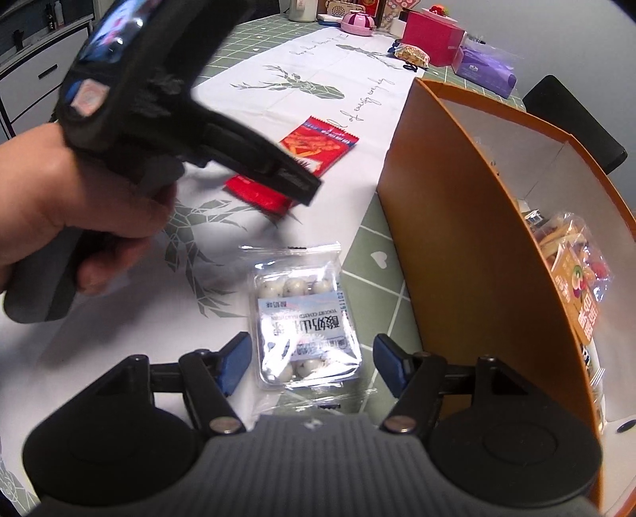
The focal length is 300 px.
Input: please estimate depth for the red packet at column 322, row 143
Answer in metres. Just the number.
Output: 0.284
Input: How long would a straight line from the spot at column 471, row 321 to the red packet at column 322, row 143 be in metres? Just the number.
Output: 0.224
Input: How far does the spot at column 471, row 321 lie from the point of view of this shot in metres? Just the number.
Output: 0.139
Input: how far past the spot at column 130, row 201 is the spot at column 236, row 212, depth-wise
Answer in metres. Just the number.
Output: 0.122
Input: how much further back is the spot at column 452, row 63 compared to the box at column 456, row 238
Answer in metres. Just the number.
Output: 0.422
